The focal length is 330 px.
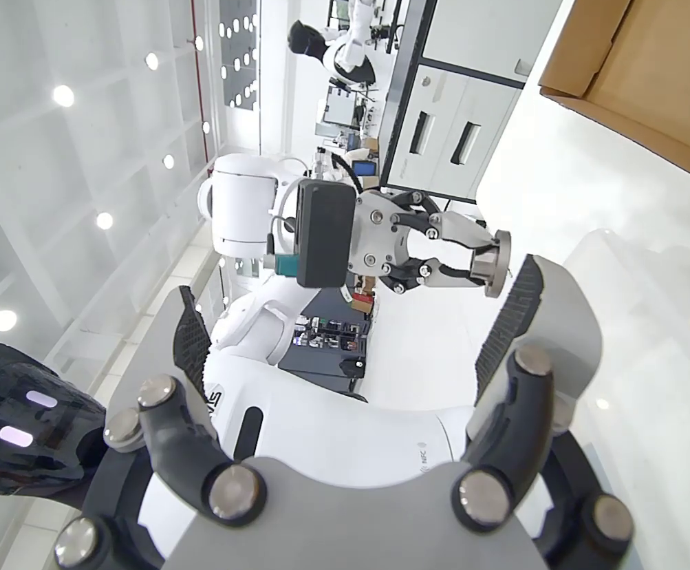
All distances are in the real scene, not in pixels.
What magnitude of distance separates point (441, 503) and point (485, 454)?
0.014m

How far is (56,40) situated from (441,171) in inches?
192.67

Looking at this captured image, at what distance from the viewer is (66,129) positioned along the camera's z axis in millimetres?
3937

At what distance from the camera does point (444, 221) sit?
256 millimetres

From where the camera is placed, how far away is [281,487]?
0.060m

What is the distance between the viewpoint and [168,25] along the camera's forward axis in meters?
5.047

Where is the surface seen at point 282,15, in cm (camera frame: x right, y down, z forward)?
(-114.4, -472.7, 550.1)

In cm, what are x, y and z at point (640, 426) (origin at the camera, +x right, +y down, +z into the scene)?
(28.4, 13.8, 29.3)

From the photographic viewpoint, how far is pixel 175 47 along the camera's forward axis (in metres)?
5.336

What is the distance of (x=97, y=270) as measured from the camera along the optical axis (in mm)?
4935

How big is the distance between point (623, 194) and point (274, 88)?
7222mm

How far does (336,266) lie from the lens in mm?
212

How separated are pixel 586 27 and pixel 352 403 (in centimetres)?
60.0

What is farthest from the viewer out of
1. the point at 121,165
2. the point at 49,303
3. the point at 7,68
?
the point at 121,165

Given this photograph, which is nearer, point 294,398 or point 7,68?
point 294,398

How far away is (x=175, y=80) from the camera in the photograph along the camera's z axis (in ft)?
17.932

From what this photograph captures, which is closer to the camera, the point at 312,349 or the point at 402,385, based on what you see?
the point at 402,385

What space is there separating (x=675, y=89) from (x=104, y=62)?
5846mm

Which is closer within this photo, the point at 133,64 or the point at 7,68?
the point at 7,68

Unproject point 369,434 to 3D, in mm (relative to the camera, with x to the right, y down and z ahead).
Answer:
(28, 196, 442)

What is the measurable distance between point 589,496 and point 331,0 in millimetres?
7070

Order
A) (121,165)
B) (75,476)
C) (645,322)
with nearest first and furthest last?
(645,322), (75,476), (121,165)

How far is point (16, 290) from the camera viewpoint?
3834 millimetres
